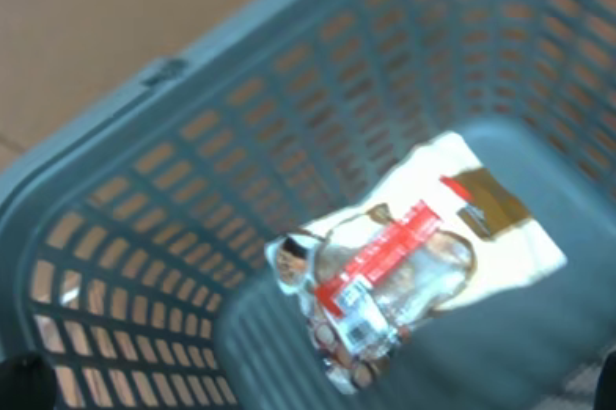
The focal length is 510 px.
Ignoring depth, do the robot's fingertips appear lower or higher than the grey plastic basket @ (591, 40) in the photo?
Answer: lower
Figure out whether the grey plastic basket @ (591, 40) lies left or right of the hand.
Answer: right
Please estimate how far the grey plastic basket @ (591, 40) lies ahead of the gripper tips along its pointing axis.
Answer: roughly 0.286m
